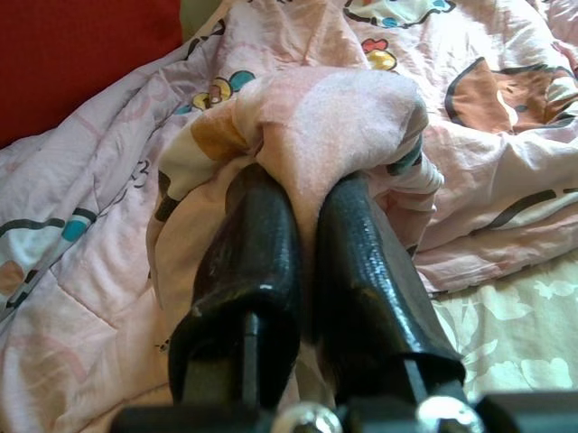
Prompt: The point at (x=55, y=127): more than 30 cm from the lens or not?
Response: Yes

Prompt: Which of these is closer to the viewer: the point at (x=469, y=17) or the point at (x=284, y=200)? Answer in a sentence.
Response: Between the point at (x=469, y=17) and the point at (x=284, y=200), the one closer to the camera is the point at (x=284, y=200).

Prompt: Estimate the distance between the camera and the point at (x=180, y=165). Answer in a sentence.
Response: In camera coordinates, the point at (x=180, y=165) has a depth of 11.5 cm.

Prompt: Work out how far the point at (x=380, y=98) is from the point at (x=469, y=17). Answer in a sentence.
Response: The vector from the point at (x=380, y=98) to the point at (x=469, y=17) has a length of 70.8 cm.

Prompt: distance from camera to the point at (x=380, y=98)? Answer in a sentence.
Response: The point at (x=380, y=98) appears at a camera distance of 8.1 cm.

Prompt: Guess how far the point at (x=453, y=154) is from the lens. Answer in a sentence.
Response: The photo places the point at (x=453, y=154) at a depth of 34.3 cm.

Prompt: camera to the point at (x=42, y=96) distance pls
Answer in a sentence.
Response: In this image, the depth of the point at (x=42, y=96) is roughly 46.3 cm.

Prompt: What is the Euclidean distance between the point at (x=180, y=165) and the point at (x=42, y=96)? Answer in a sentence.
Response: The point at (x=180, y=165) and the point at (x=42, y=96) sit about 46.4 cm from each other.

